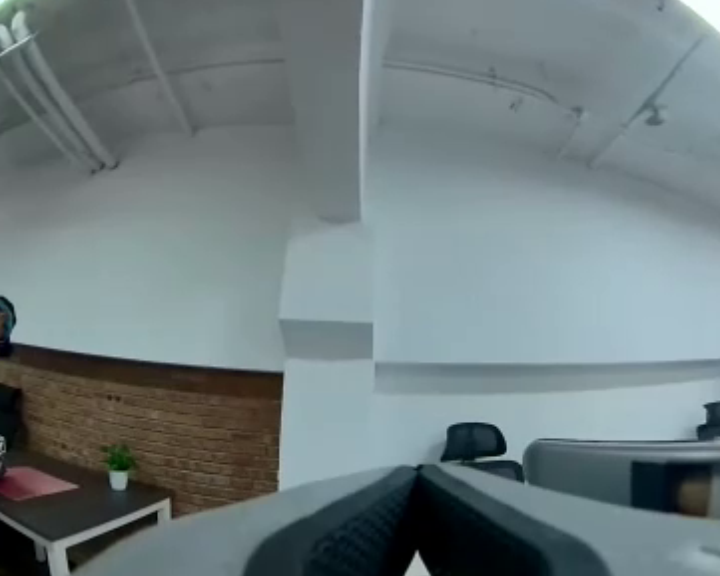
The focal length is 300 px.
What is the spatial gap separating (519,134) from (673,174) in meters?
1.564

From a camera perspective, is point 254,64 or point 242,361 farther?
point 254,64

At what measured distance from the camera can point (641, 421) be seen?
1269 mm

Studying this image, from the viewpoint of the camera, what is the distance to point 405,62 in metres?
1.581

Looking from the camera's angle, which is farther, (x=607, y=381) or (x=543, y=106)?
(x=543, y=106)

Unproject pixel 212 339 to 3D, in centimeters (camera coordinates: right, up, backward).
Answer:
(-74.0, -24.3, -145.9)

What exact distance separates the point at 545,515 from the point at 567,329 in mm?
1705

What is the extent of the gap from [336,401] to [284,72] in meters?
1.912

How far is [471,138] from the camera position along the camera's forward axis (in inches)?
75.88

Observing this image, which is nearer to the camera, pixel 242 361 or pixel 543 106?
pixel 242 361

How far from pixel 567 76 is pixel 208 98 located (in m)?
2.314

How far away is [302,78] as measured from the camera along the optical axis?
0.833 metres

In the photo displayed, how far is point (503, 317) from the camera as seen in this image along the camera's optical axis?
55.66 inches

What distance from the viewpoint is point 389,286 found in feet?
4.902

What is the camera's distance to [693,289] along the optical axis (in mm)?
1455

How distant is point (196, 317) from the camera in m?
1.507

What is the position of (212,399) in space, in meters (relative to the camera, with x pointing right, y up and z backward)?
(-0.790, -0.562, -1.484)

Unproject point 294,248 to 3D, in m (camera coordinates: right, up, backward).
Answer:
(-0.301, 0.183, -1.397)

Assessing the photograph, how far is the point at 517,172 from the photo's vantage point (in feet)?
5.948

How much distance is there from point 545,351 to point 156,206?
96.66 inches

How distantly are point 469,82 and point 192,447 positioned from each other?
2.589m
